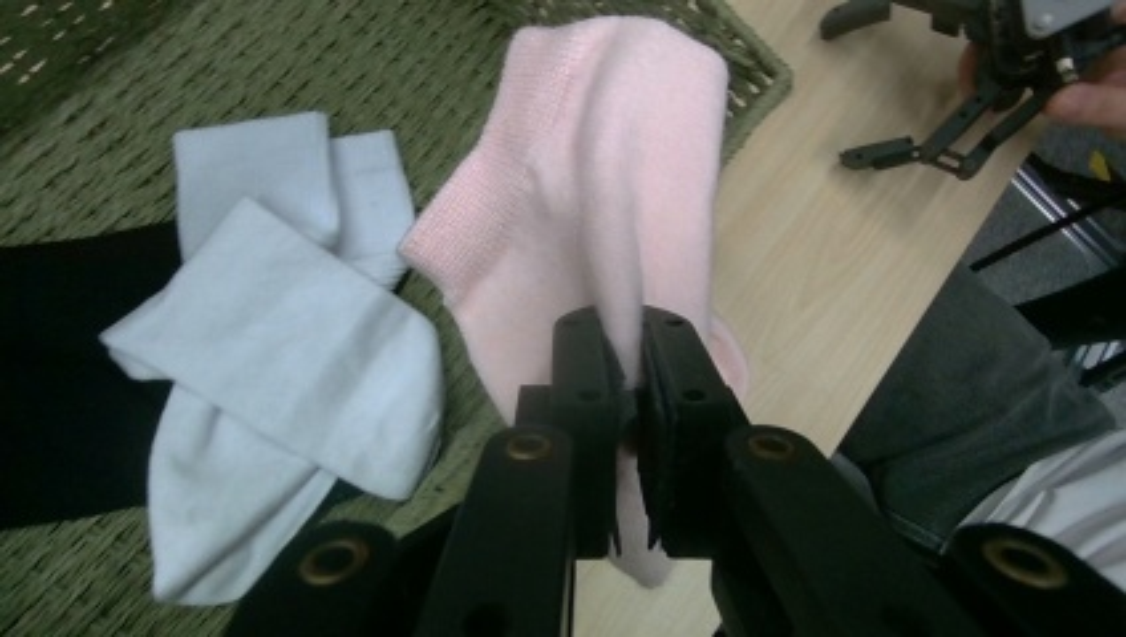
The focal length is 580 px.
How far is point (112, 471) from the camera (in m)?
0.248
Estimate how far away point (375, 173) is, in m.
0.286
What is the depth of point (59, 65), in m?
0.260
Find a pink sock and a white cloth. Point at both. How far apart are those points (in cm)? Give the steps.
Pink sock: at (564, 224), depth ≈ 13.0 cm
White cloth: at (1066, 497), depth ≈ 38.3 cm
Gap across the image ≈ 36.5 cm
Depth gap = 38.3 − 13.0 = 25.3 cm
Straight-line distance = √(gap across the image² + depth gap²) = √(36.5² + 25.3²) = 44.4 cm
